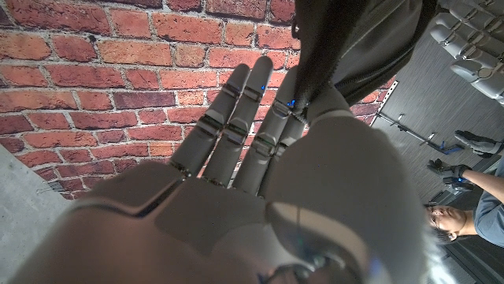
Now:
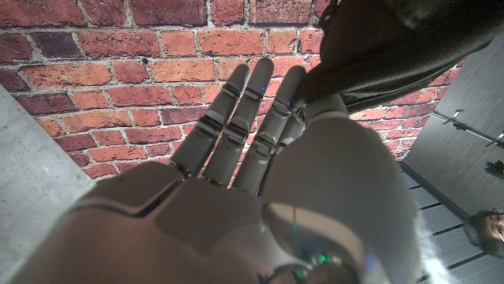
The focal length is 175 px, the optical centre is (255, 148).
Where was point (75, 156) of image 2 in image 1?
[5, 140]
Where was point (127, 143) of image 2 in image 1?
[73, 128]
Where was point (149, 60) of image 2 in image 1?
[97, 38]
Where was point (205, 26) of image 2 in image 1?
[161, 9]
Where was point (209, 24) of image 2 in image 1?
[164, 7]
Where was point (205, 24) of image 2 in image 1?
[160, 7]
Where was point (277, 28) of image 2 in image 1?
[235, 20]
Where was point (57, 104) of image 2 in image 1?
out of view
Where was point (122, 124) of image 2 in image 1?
[66, 106]
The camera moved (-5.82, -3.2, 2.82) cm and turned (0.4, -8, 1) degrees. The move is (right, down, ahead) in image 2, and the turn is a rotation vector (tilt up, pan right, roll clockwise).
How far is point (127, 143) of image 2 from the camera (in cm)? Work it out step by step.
In image 1: (73, 128)
Lens distortion: small
Corrected for the turn = (73, 128) rotated by (-0.4, 8, -1) degrees = (118, 134)
Shift in x = 118 - 127 = -9 px, too small to triangulate
Depth ≈ 64.7 cm
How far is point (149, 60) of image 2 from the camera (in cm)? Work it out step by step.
In image 1: (97, 38)
Lens distortion: small, but non-square pixels can throw off triangulation
Depth ≈ 50.4 cm
